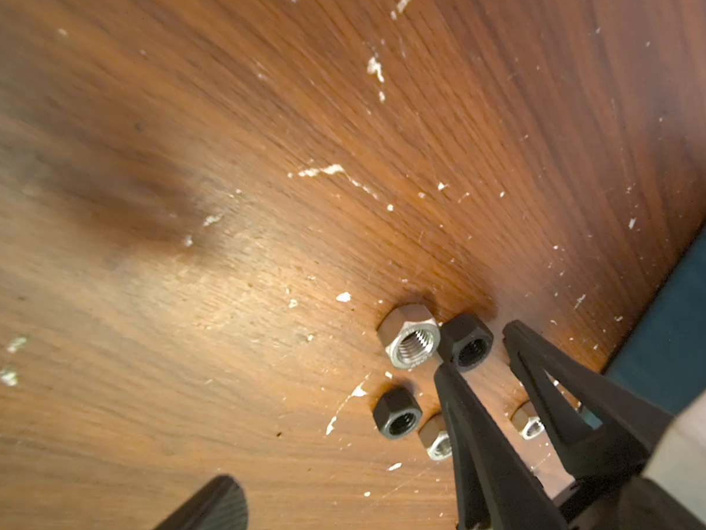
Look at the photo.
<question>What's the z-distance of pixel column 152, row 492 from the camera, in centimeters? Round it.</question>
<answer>17 centimeters or so.</answer>
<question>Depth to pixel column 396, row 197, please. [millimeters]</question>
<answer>The camera is 140 millimeters from pixel column 396, row 197.</answer>
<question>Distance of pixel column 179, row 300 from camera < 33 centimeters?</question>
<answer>yes</answer>
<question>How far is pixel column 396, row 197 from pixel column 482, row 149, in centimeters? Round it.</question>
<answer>Best guess: 4 centimeters.</answer>
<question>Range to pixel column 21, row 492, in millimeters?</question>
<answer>It's about 151 millimeters away.</answer>
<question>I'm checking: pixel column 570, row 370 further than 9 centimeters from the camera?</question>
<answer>yes</answer>
